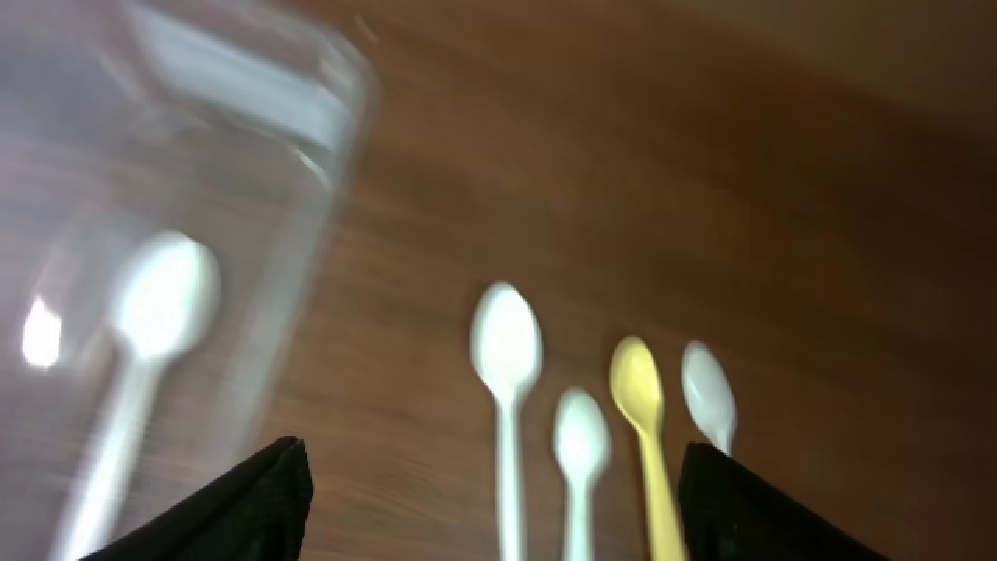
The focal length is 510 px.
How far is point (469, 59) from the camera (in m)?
0.335
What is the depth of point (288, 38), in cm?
30.2
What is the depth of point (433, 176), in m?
0.313
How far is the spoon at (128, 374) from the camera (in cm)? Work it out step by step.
Physical span ≈ 14.5 cm
Edges: (58, 526), (191, 240)
Span in the image = sqrt((191 - 58)^2 + (526 - 240)^2) = 315 px
Depth = focal length * physical span / span in the image = 510 * 14.5 / 315 = 23.5 cm
